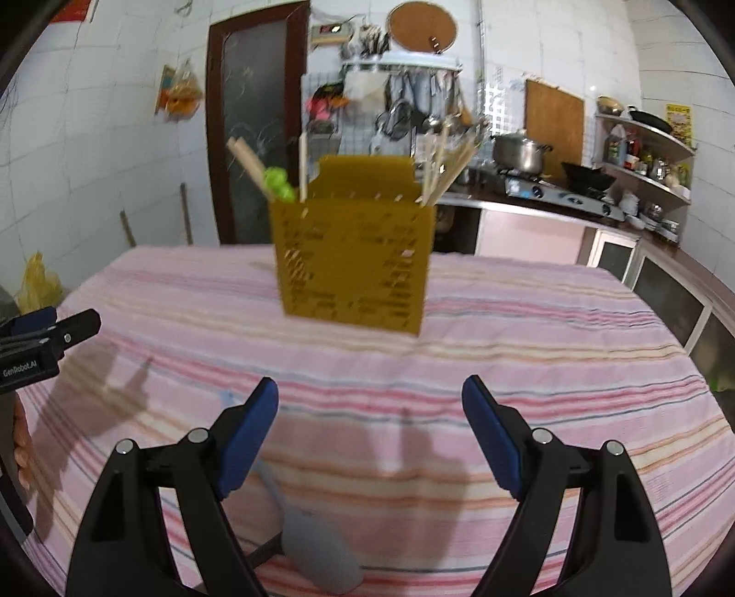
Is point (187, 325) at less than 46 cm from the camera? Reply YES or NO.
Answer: YES.
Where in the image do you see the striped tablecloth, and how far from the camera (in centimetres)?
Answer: (551, 368), 22.5 cm
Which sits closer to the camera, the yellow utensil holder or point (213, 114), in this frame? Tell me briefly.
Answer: The yellow utensil holder, it seems.
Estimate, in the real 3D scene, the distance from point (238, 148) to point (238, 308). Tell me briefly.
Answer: Just about 18.1 cm.
